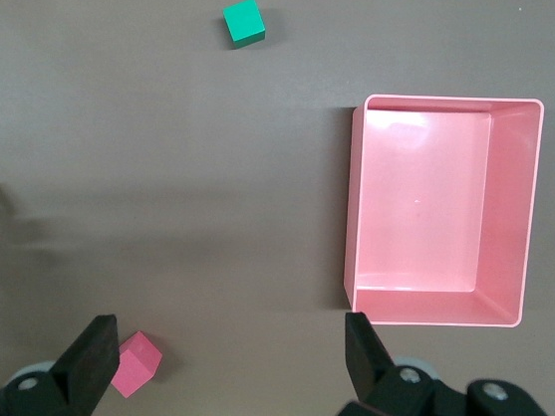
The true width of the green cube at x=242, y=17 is two inches.
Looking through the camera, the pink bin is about twenty-four inches away.
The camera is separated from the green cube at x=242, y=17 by twenty-one inches.
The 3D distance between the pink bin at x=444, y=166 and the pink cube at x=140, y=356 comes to twenty-two inches.
